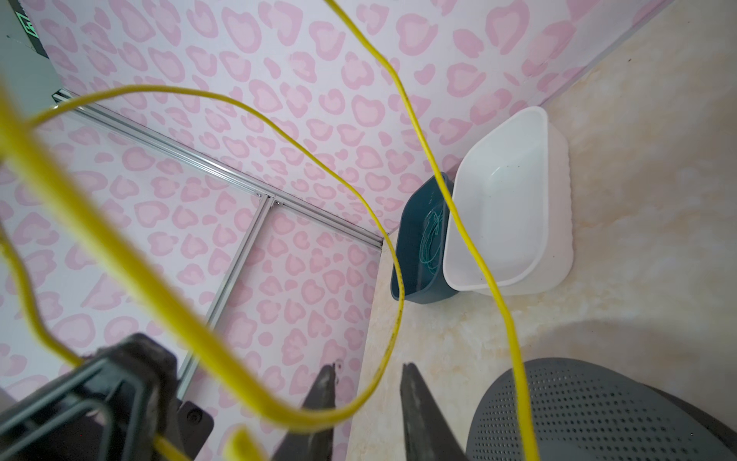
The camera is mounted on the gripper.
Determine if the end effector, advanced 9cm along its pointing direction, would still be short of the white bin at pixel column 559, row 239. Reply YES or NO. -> YES
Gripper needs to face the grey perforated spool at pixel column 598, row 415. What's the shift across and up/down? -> 16.3cm to the right, 9.9cm down
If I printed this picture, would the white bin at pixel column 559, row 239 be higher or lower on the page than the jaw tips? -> higher
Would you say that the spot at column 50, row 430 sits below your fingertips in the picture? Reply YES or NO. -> YES
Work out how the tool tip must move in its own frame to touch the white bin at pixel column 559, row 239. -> 21.1cm to the right, 4.5cm down, 18.2cm forward
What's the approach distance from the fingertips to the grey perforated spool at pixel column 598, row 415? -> 4.3cm
